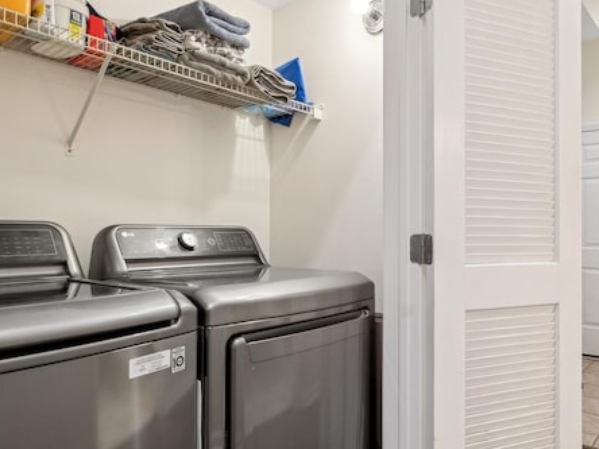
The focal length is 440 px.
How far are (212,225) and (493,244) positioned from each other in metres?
1.14

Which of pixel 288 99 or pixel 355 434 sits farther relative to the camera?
pixel 288 99

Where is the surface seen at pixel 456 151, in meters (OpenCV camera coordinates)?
(0.45, -0.21, 1.25)

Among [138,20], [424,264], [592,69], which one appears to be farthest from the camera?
[592,69]

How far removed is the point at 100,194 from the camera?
1699mm

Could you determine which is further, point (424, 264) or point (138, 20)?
point (138, 20)

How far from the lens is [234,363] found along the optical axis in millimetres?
1051

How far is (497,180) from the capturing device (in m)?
1.33

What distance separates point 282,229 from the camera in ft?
7.33

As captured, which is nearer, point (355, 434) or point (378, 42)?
point (355, 434)

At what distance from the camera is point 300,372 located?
1194 millimetres

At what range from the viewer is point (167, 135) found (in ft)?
6.23

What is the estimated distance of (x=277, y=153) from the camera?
2275 millimetres

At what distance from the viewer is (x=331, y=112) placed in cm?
206

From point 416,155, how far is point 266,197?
3.71ft

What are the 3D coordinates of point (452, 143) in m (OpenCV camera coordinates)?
(0.44, -0.23, 1.25)

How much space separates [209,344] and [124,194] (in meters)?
0.97

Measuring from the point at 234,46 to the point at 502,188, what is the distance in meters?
1.13

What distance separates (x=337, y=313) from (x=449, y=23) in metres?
0.91

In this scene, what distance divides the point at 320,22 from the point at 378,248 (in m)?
1.13

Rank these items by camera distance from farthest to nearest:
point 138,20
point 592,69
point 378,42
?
point 592,69, point 378,42, point 138,20

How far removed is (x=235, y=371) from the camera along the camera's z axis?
105 cm

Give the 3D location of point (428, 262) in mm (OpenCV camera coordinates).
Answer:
(369, 109, 1233)
